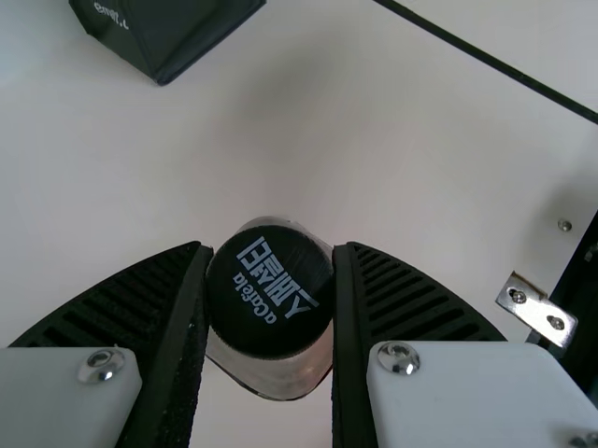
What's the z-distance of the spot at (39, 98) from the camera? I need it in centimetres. 41.2 cm
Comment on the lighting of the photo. Soft and somewhat dim, with faint shadows
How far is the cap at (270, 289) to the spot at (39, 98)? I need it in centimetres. 44.8 cm
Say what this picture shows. A gripper with two black ribbed fingers is positioned around a bottle with a black cap on a pale surface.
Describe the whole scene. Seen from above, a bottle with a black cap bearing white lettering stands between two black ribbed gripper fingers attached to pale mounts with screws. The surface beneath is plain and whitish, with part of a dark object with light lettering at the top left. A thin dark line crosses the top right corner, and a metal bracket with screws is fixed near the right edge.
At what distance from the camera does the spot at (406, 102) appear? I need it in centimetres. 42.4 cm
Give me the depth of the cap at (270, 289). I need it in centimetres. 10.7 cm
